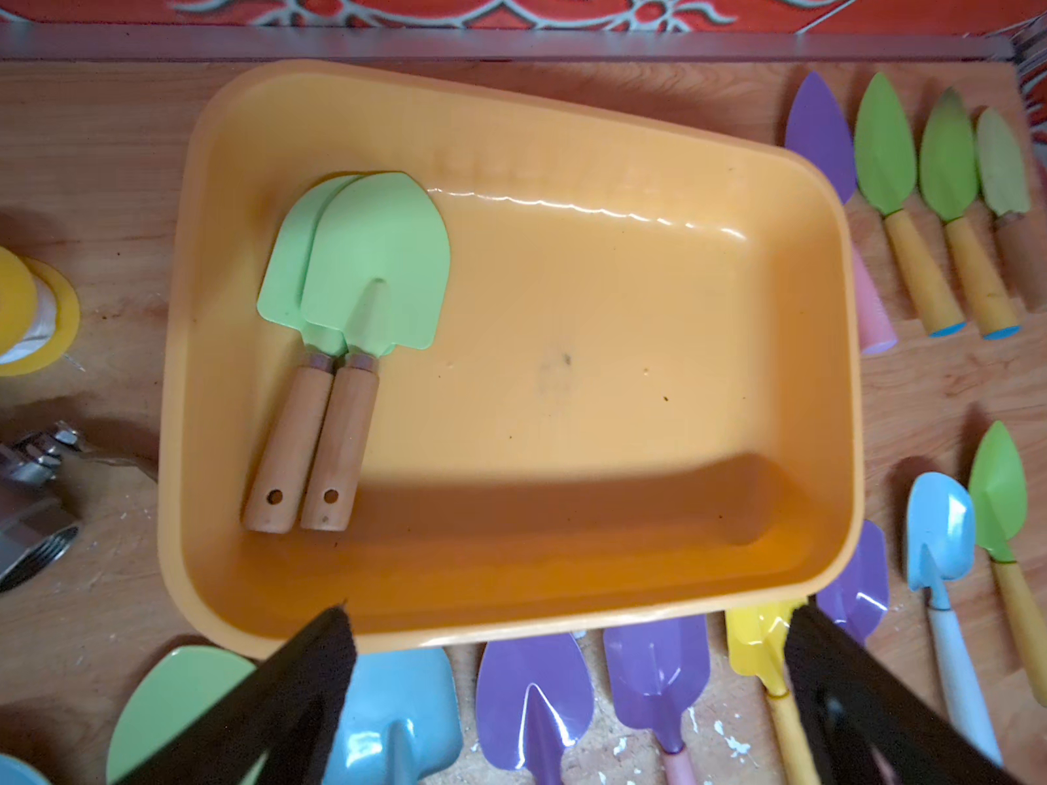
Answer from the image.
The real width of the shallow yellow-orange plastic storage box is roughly 35.8 centimeters.
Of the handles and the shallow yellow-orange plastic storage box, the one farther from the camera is the shallow yellow-orange plastic storage box.
